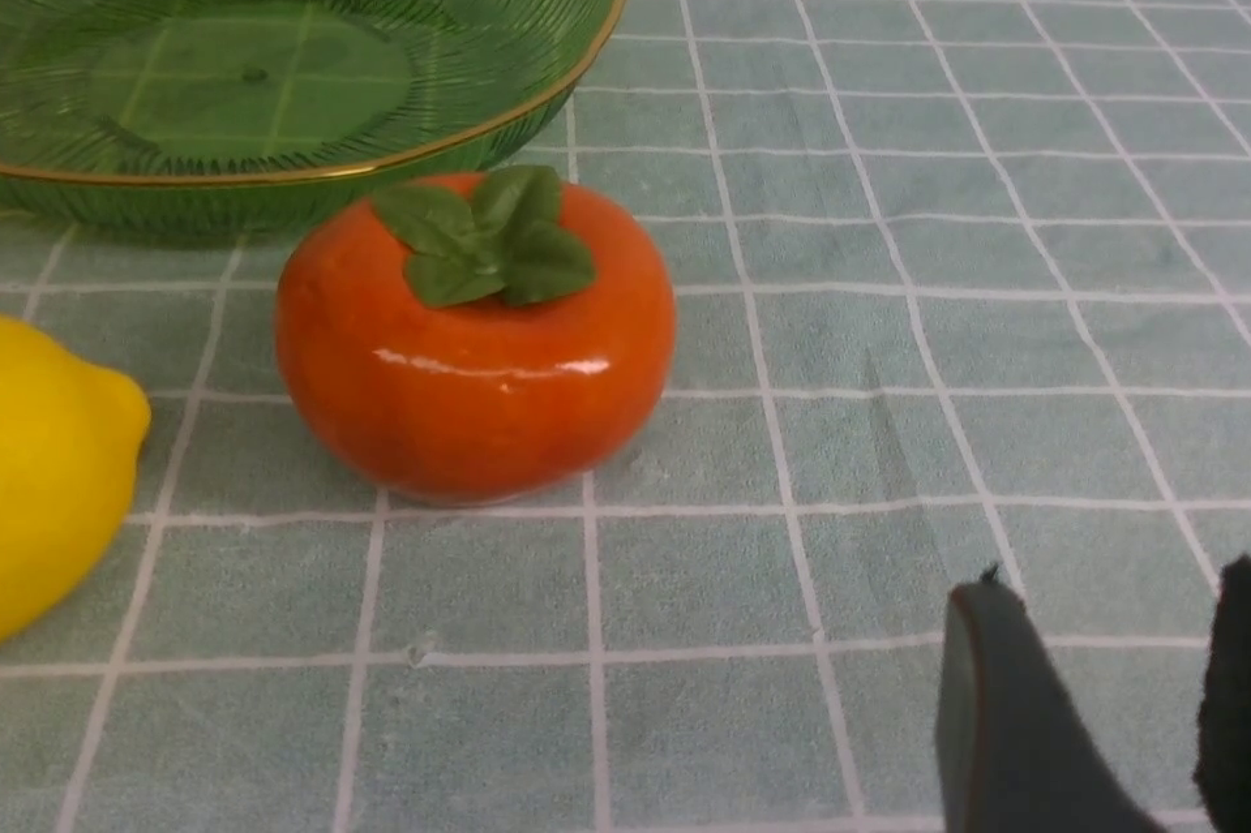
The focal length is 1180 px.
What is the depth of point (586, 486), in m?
0.282
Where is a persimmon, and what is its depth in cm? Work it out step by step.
Position in the image: (472, 316)
Endpoints: (286, 387), (669, 283)
Size in the image = √((669 − 286)² + (387 − 283)²) = 397 px
Physical size ≈ 8.6 cm
Distance = focal length × physical size ÷ size in the image = 1180 × 8.6 ÷ 397 = 25.6 cm
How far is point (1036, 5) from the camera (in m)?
0.491
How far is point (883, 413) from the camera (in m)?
0.308
